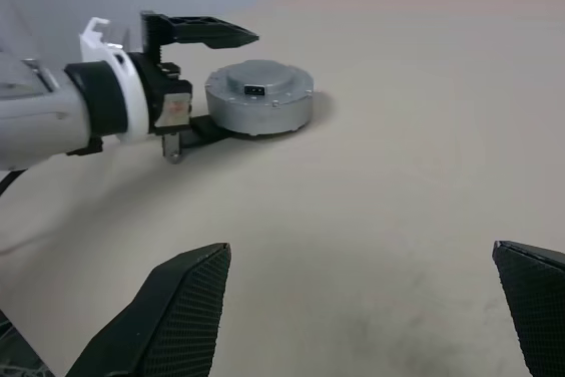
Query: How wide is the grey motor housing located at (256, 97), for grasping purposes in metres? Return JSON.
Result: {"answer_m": 0.082}
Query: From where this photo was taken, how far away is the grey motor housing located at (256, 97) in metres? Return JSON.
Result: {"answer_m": 0.302}
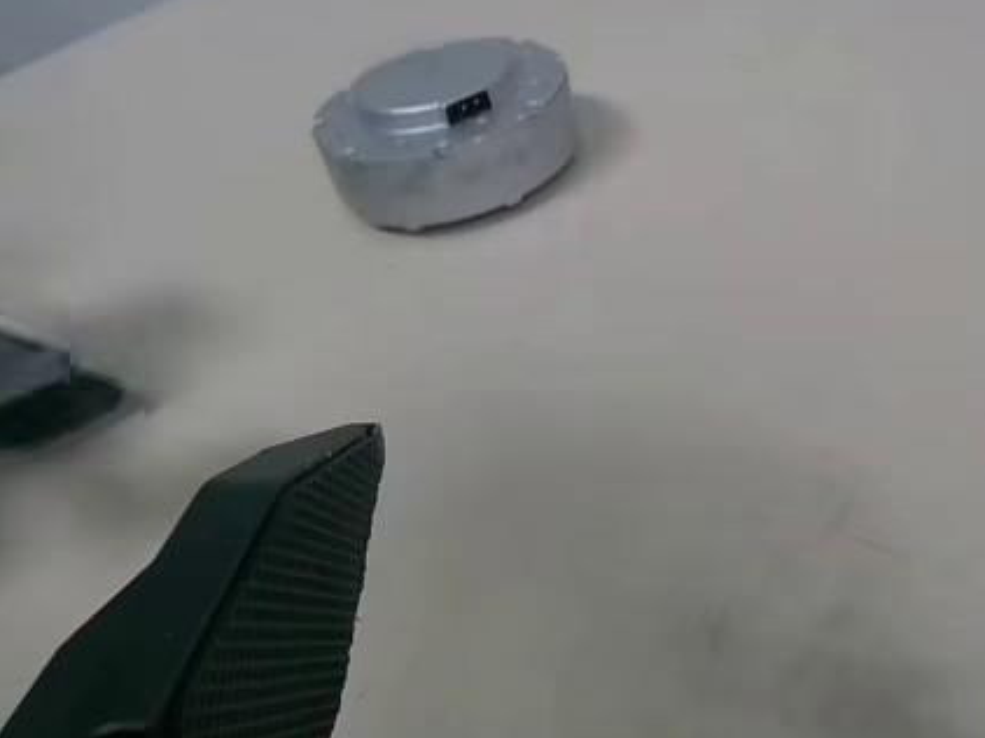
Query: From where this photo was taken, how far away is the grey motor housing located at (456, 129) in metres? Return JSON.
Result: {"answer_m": 0.301}
